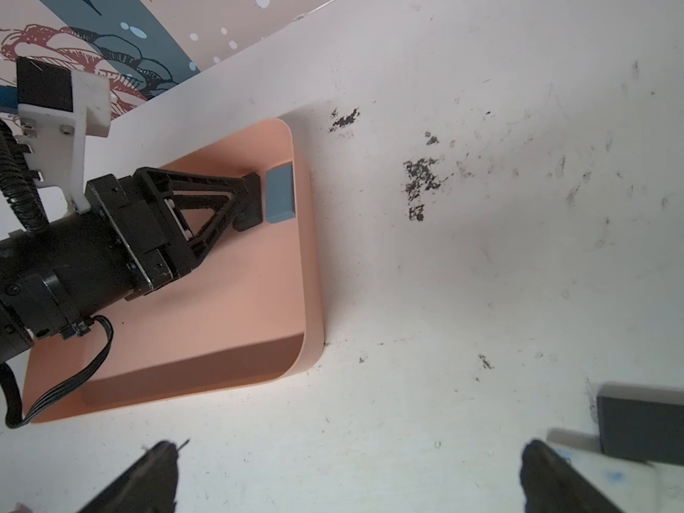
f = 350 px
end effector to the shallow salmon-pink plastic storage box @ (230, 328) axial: 163mm
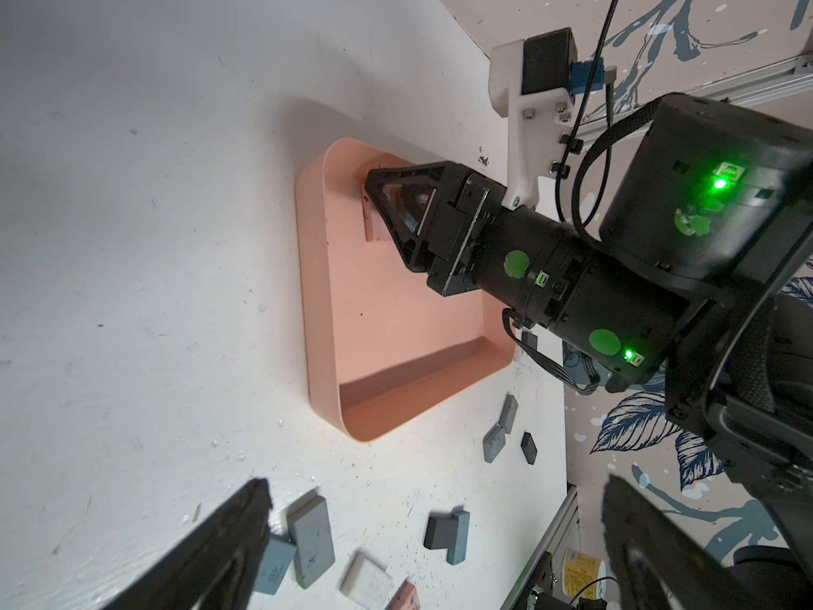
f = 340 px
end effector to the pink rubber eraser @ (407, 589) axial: 100mm
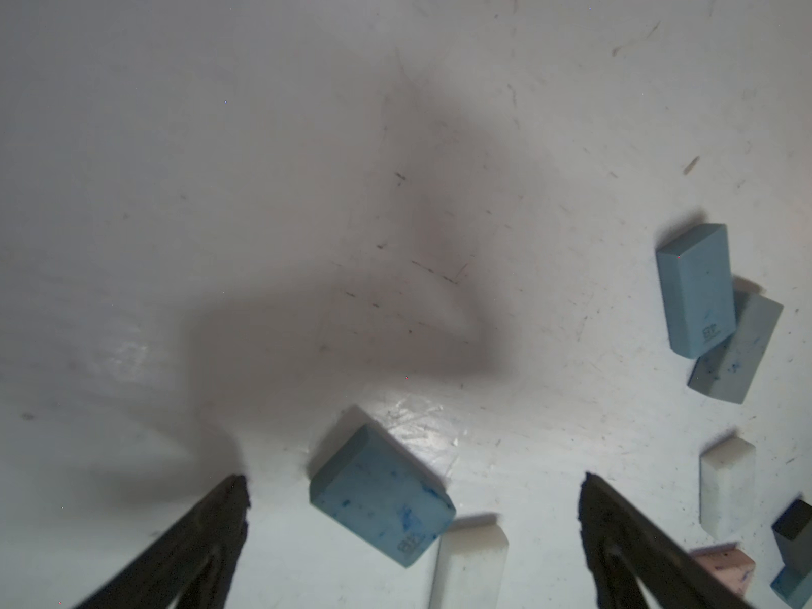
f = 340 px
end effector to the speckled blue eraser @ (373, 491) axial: 7mm
